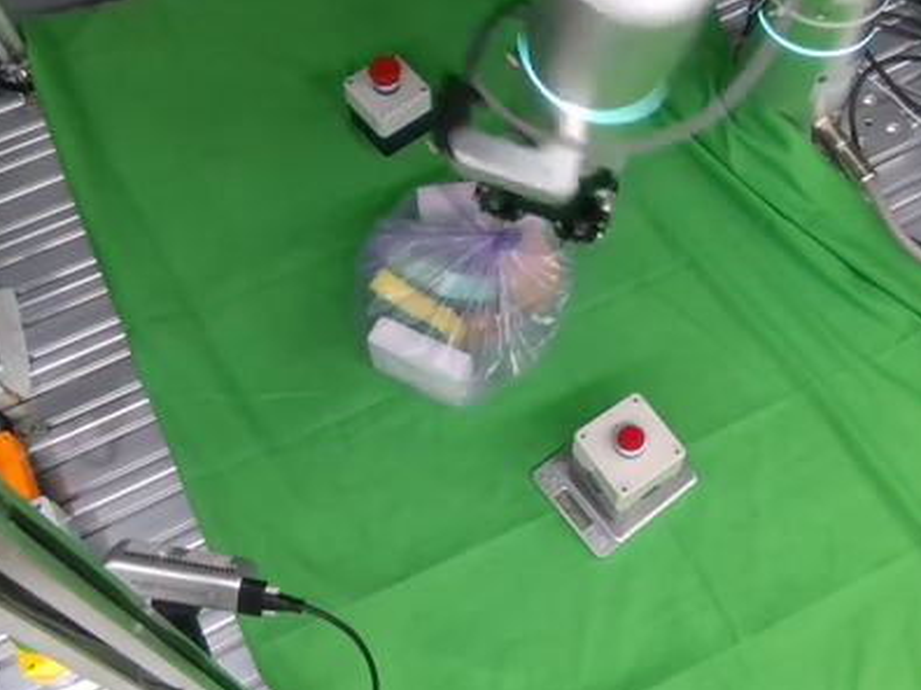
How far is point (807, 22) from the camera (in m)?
1.045
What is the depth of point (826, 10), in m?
1.025
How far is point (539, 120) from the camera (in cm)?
70.5
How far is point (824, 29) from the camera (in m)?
1.047
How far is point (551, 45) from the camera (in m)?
0.623
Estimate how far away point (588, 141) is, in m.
0.702
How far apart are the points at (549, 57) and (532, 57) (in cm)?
2.7
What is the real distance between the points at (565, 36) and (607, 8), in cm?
4.8
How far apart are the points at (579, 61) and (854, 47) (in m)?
0.562
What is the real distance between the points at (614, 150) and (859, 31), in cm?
45.6
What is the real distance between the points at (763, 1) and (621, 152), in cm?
43.7
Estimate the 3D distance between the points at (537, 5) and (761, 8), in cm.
54.3
